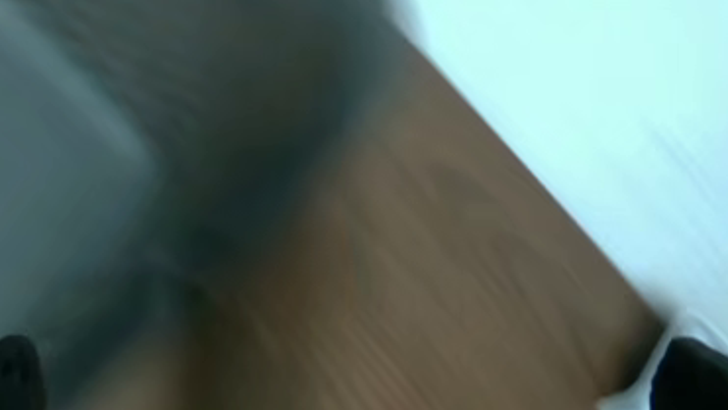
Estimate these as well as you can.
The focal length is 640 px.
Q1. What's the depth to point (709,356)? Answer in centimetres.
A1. It's roughly 8.7 cm from the lens.

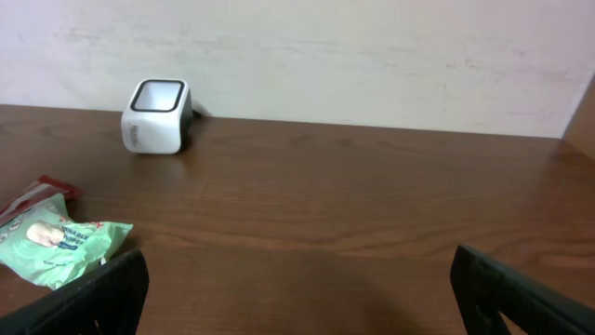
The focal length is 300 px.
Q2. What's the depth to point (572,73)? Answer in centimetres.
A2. It's roughly 55.8 cm from the lens.

